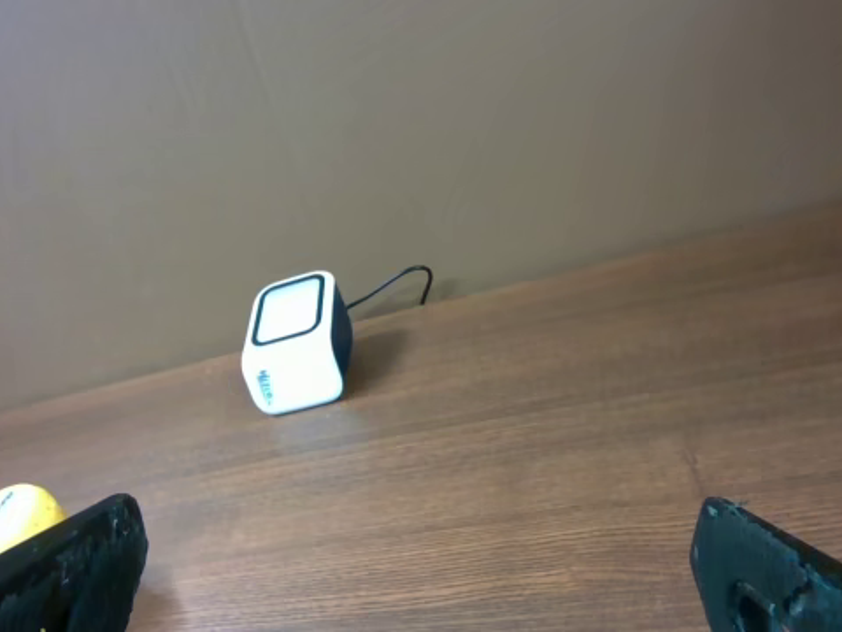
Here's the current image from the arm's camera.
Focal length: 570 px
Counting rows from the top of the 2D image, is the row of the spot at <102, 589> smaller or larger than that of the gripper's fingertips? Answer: larger
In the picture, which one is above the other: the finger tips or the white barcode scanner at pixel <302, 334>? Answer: the white barcode scanner at pixel <302, 334>
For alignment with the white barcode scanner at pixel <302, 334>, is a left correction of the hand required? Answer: yes
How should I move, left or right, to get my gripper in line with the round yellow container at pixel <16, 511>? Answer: left
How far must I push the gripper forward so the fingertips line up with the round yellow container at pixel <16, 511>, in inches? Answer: 7.3 in
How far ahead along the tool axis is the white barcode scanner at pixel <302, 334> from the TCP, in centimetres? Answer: 38.6 cm
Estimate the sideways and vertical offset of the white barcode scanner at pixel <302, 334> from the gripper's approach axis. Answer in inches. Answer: left 4.2 in; down 6.2 in
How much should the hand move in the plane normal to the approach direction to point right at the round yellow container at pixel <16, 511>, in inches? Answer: left 9.5 in; down 7.0 in
